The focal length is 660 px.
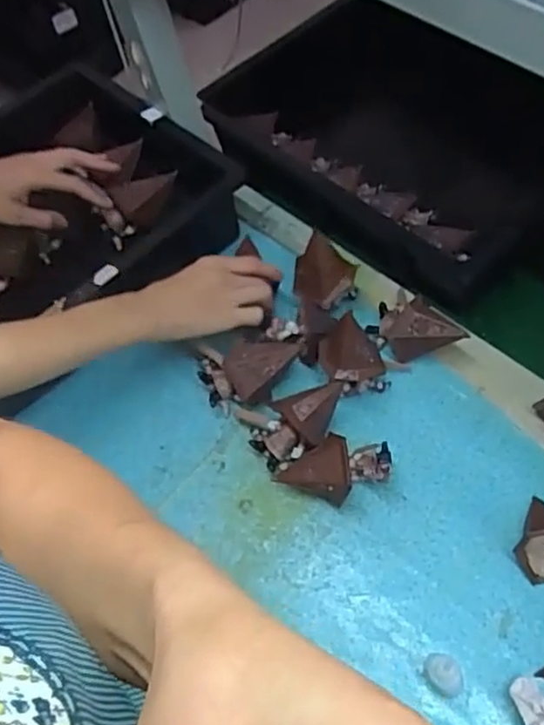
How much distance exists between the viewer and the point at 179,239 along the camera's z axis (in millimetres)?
818

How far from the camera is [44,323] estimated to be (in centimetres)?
58.3

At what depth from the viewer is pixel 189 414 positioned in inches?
27.63

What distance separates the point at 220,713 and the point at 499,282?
0.606 metres

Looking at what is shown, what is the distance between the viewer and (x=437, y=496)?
60.5 centimetres

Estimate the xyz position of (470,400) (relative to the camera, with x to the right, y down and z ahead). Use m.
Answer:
(0.205, 0.041, 0.658)

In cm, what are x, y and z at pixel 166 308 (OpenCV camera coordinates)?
(-9.2, -4.6, 63.6)

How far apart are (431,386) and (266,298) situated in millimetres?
189

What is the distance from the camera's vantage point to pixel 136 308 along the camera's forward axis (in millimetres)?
631

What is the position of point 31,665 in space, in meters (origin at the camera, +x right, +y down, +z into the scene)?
(-0.068, 0.089, 0.197)

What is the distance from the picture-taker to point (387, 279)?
763 mm

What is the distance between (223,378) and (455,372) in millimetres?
238

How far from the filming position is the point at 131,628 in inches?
9.01

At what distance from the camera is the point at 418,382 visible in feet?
2.210

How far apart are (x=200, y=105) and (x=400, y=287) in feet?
1.116

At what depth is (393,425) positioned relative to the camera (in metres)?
0.652
